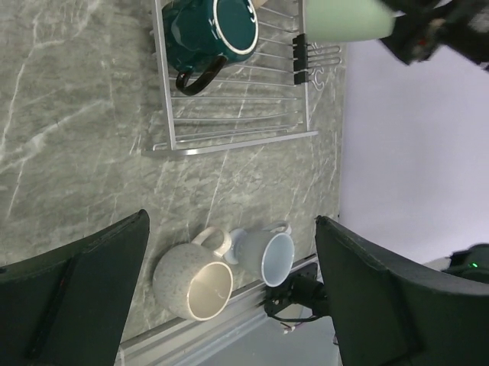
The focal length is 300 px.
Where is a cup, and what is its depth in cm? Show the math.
Position in the image: (263, 252)
Opposite edges: (255, 231), (265, 282)
Span in the image = √((265 − 255)² + (282 − 231)²) = 52 px
Physical span ≈ 8.4 cm
Depth = focal length × physical span ÷ span in the image = 300 × 8.4 ÷ 52 = 48.5 cm
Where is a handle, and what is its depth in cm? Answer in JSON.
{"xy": [192, 89], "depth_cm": 32.9}
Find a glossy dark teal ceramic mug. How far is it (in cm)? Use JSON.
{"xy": [211, 34], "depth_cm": 29.9}
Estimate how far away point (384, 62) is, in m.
0.785
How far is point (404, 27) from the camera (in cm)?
38.6
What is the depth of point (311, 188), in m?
0.721
